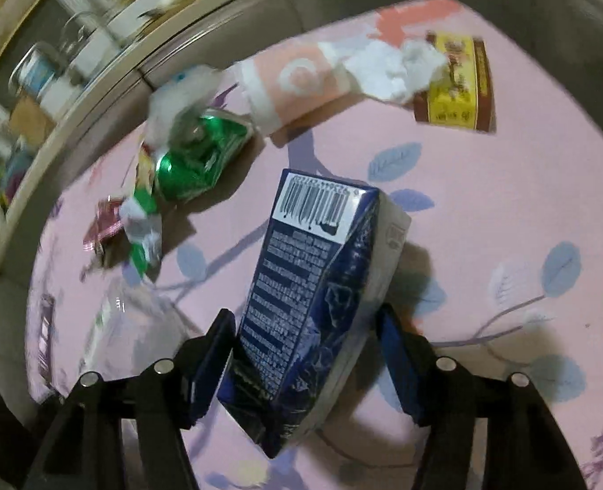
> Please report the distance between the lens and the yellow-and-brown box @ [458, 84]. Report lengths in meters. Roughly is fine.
That's 0.16m.
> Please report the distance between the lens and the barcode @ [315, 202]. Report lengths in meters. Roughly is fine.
That's 0.10m.
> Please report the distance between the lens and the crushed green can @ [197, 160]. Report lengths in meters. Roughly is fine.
That's 0.22m.
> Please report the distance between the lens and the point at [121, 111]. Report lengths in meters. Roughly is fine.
That's 0.52m.
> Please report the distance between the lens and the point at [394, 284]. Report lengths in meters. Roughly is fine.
That's 0.15m.
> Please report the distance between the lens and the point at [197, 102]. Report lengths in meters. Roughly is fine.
That's 0.21m.
